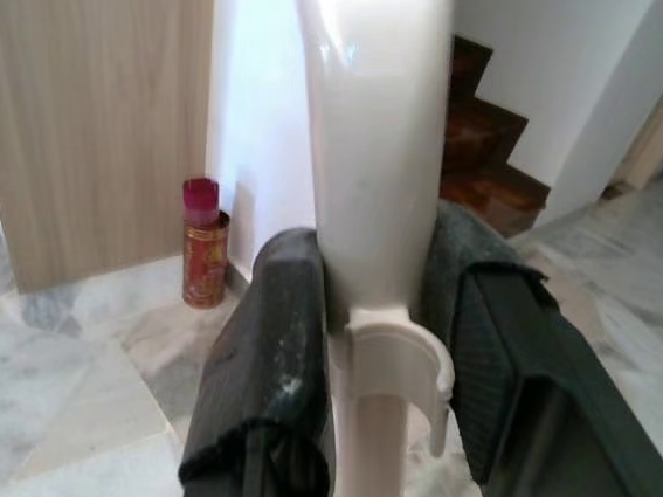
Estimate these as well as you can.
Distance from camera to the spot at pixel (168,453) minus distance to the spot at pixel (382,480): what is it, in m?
Just about 0.779 m.
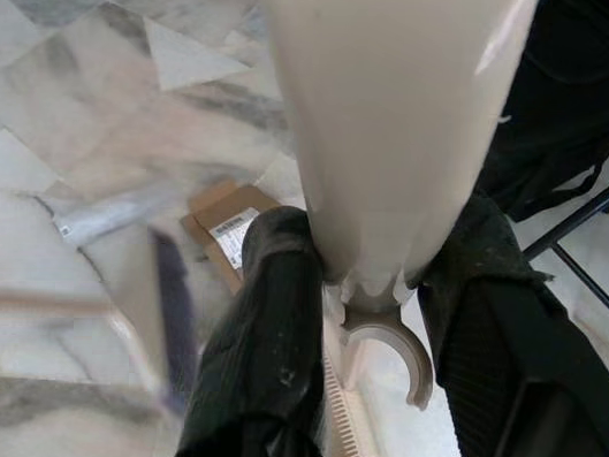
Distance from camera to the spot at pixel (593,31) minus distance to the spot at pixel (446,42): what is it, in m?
Just about 0.849 m.
